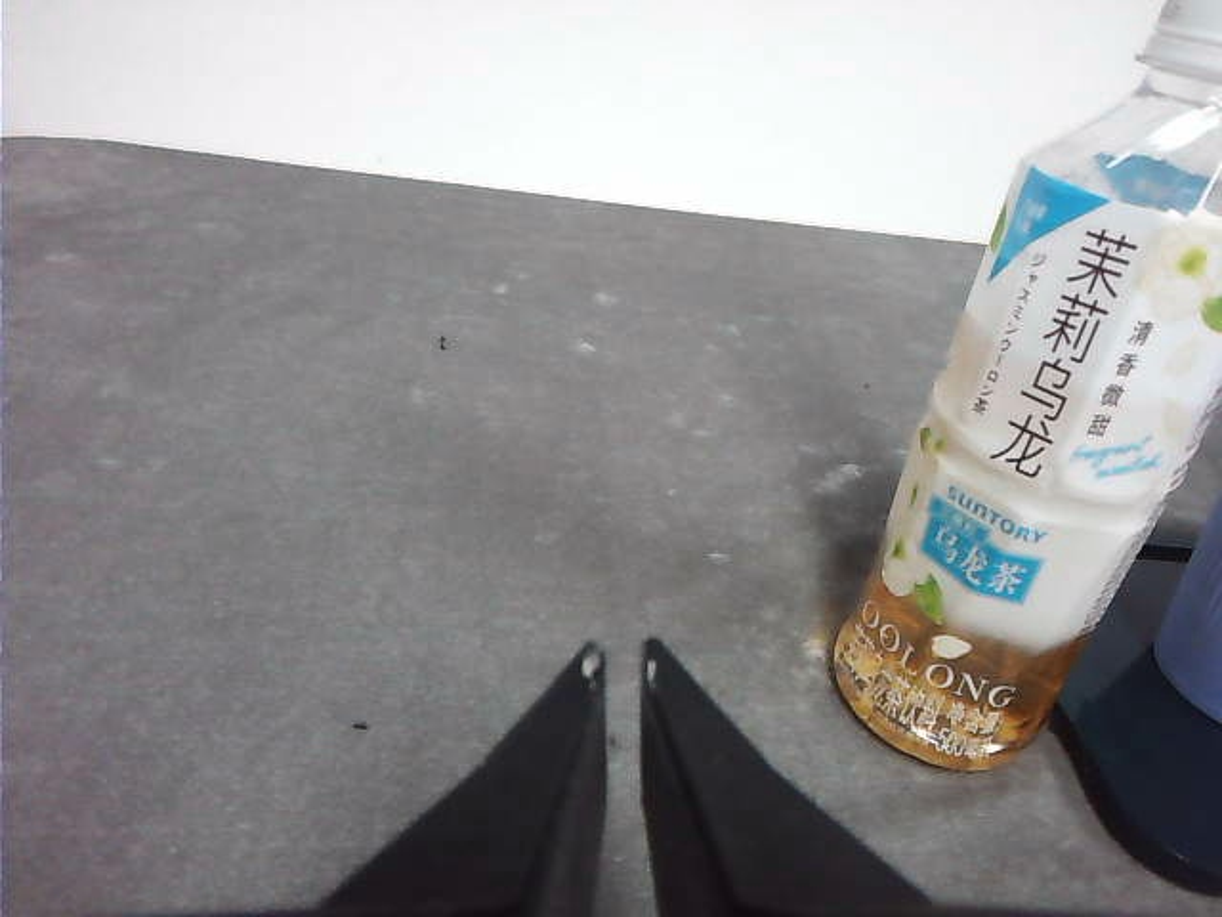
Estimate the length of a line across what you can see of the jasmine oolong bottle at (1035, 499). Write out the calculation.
Actual size ≈ 18.6 cm
Endpoints: (934, 765), (1191, 94)
Size in pixels = √((1191 - 934)² + (765 - 94)²) = 719 px
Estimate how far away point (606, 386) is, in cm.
44.2
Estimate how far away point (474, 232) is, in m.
0.60
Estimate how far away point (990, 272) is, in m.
0.20
